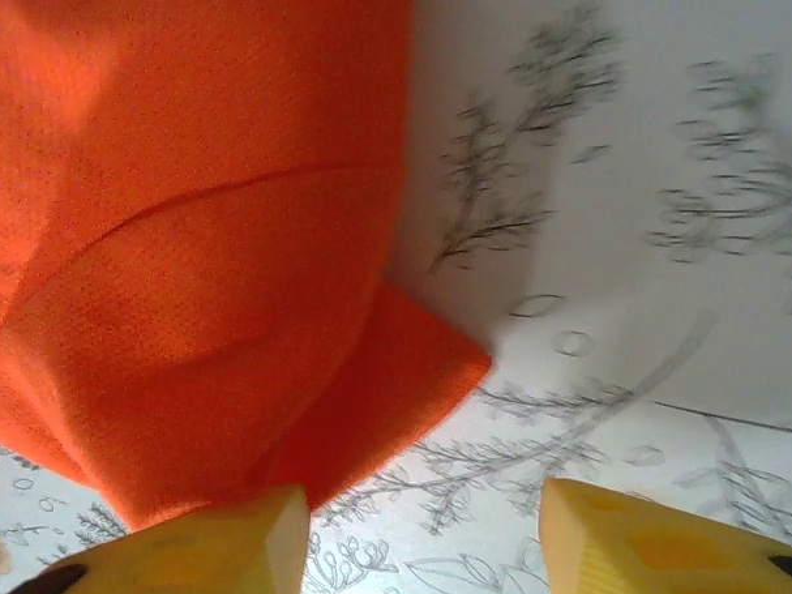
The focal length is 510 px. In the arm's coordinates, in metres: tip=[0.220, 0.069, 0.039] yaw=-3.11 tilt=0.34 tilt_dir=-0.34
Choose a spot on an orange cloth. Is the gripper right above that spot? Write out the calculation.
Orange cloth: at (208, 346)
Spot straight below the gripper: (463, 424)
Gap right in the picture ≈ -0.045 m
Gap up in the picture ≈ 0.026 m
Picture right, in the arm's axes = (cos(yaw), sin(yaw)) = (cos(-3.11), sin(-3.11)) = (-1.000, -0.032)
Picture up, in the arm's axes = (-sin(yaw), cos(yaw)) = (0.032, -1.000)
Move = gap right × picture right + gap up × picture up = -0.045 × (-1.000, -0.032) + 0.026 × (0.032, -1.000) = (0.046, -0.025) m
Goal = tip + move = (0.220, 0.069) + (0.046, -0.025) = (0.266, 0.044) m
Length of the move = √(0.046² + (-0.025)²) = 0.052 m
Lined up (within 0.02 m)? 0.052 ≥ 0.02, so no
